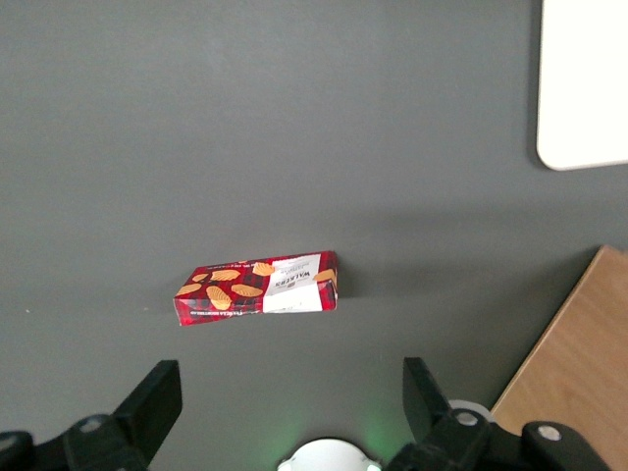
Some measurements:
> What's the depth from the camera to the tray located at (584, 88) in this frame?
approx. 478 mm
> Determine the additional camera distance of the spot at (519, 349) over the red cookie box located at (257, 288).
approx. 88 mm
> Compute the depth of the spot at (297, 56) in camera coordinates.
approx. 485 mm
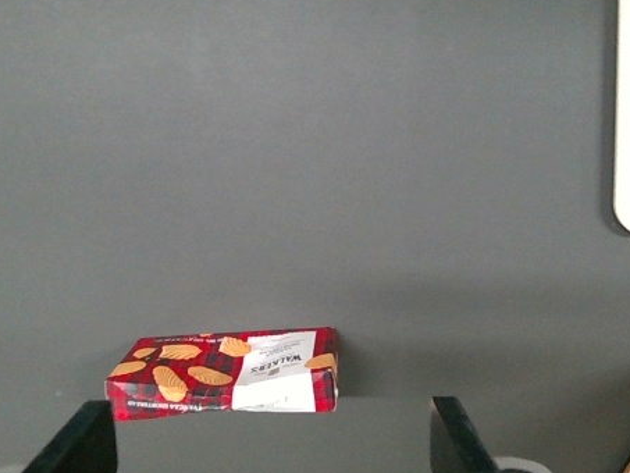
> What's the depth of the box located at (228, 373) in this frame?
approx. 511 mm
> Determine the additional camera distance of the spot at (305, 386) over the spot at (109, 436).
approx. 334 mm
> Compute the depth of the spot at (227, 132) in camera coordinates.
approx. 544 mm
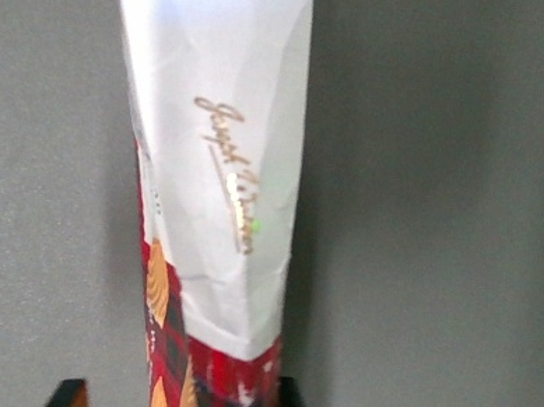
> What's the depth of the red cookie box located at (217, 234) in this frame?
approx. 112 mm
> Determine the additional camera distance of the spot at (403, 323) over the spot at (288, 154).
approx. 125 mm
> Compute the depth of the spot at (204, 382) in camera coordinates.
approx. 118 mm
